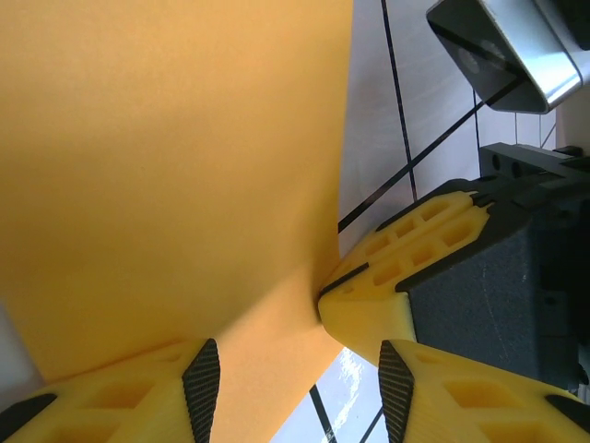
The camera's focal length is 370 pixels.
Tell me: the spot at pixel x=283, y=266 or the spot at pixel x=399, y=410, which is nearer the camera? Answer: The spot at pixel x=399, y=410.
Which of the spot at pixel x=399, y=397 or the spot at pixel x=312, y=267 is the shorter distance from the camera? Answer: The spot at pixel x=399, y=397.
If I'm looking through this camera, how far away is the spot at pixel x=69, y=294 (centimeters)? Answer: About 7.4 centimetres.
distance from camera to the sheet at pixel x=166, y=166 (centimeters)? Answer: About 8.7 centimetres.
How far does the spot at pixel x=444, y=310 lie from the point of view of this shot (centimeters)? Answer: About 9.9 centimetres.
How far into the scene is the spot at pixel x=159, y=30, counting from the camera (centimeters)? Answer: About 8.3 centimetres.
distance from the spot at pixel x=312, y=267 to the sheet at pixel x=166, y=166 (centimeters)? Answer: About 6.3 centimetres.
